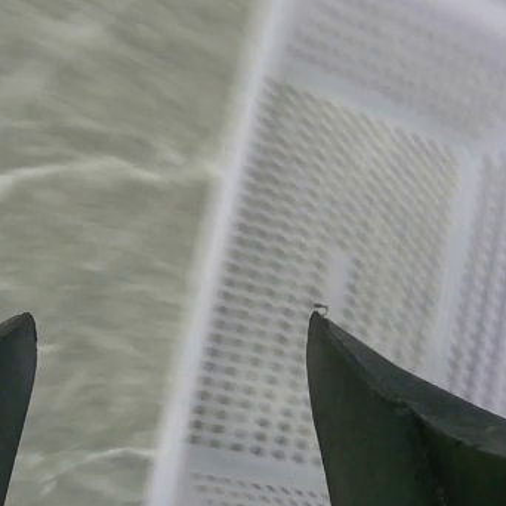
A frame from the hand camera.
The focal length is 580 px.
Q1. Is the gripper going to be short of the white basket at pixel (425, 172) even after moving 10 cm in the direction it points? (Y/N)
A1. Y

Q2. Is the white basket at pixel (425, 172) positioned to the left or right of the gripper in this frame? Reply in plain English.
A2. To bring the tool in line with the white basket at pixel (425, 172), nudge it right.

